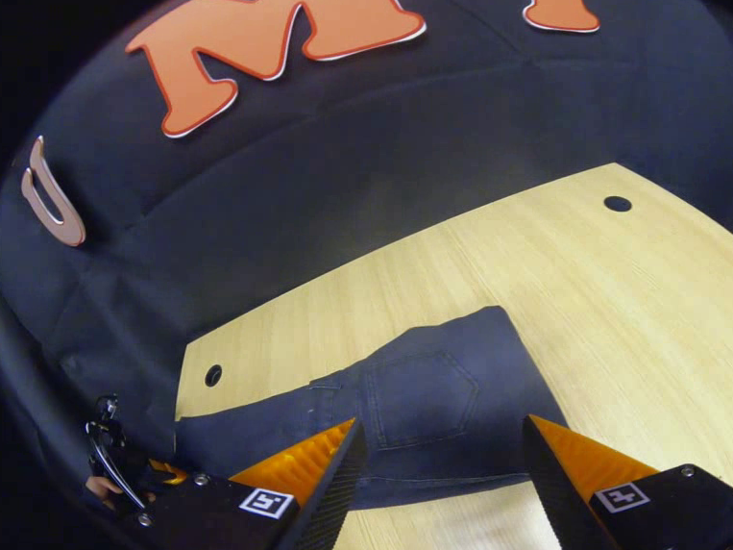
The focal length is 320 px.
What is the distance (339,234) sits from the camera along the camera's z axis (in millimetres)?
495

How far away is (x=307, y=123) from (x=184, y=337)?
0.568 metres

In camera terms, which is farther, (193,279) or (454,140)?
(193,279)

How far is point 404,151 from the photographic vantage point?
0.399 m

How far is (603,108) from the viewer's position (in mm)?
343

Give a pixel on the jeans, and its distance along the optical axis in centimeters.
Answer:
[432,395], 29.3 centimeters

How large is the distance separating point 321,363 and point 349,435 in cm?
30.1

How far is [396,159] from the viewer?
1.334 feet

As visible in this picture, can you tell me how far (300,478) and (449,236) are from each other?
1.507 feet

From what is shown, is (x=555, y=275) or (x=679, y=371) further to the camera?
(x=555, y=275)

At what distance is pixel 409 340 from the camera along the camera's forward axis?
365 millimetres

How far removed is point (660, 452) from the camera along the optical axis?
5.52 inches

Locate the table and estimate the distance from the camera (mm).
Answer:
(634, 328), 245 mm

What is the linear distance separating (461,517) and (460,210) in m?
0.503

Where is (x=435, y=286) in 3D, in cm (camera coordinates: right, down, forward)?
(9.7, 1.7, 42.4)

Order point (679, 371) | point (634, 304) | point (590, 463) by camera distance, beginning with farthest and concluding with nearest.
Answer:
1. point (634, 304)
2. point (679, 371)
3. point (590, 463)

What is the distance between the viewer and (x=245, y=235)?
459 mm

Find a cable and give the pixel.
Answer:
(112, 472)

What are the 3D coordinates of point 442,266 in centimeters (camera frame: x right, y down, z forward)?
(11.2, -1.4, 44.6)

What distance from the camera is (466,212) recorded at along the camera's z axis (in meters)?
0.507
